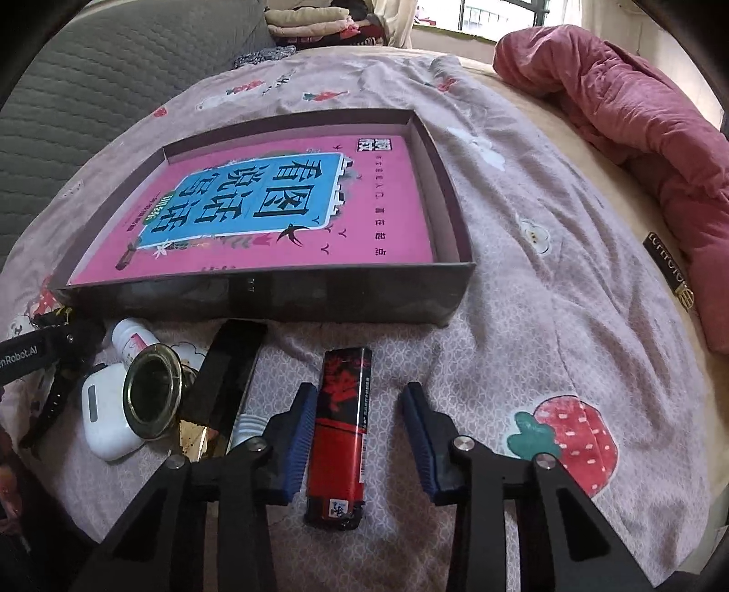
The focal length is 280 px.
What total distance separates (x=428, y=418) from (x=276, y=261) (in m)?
0.111

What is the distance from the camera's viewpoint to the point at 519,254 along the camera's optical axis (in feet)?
0.510

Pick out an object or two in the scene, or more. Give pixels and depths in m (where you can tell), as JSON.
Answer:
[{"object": "grey headboard", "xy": [91, 91]}, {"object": "pink quilt", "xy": [638, 114]}, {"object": "shallow dark box", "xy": [274, 296], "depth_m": 0.116}, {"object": "small white bottle", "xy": [132, 342], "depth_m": 0.112}, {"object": "black slab", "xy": [228, 364], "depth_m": 0.107}, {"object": "white earbud case", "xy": [103, 419]}]

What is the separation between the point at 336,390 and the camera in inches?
4.41

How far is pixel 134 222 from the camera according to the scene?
0.611 feet

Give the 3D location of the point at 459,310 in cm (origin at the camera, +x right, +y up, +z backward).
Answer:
(4.8, 0.4, -13.3)

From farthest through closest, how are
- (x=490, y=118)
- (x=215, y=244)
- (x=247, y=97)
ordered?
(x=247, y=97) → (x=490, y=118) → (x=215, y=244)

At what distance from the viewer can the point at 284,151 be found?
229 millimetres

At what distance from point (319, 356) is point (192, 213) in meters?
0.161

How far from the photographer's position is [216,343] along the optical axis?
0.116 metres

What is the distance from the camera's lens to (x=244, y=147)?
0.804ft

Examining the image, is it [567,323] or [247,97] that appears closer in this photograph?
[567,323]

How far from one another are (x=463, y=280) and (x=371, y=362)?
5.2cm

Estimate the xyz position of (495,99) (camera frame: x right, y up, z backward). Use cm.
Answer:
(21.5, 35.5, -31.0)

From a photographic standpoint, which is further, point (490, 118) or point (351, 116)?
point (490, 118)

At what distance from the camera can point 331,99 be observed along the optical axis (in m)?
0.330

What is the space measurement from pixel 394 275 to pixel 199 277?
0.267 ft

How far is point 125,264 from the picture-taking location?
156 millimetres
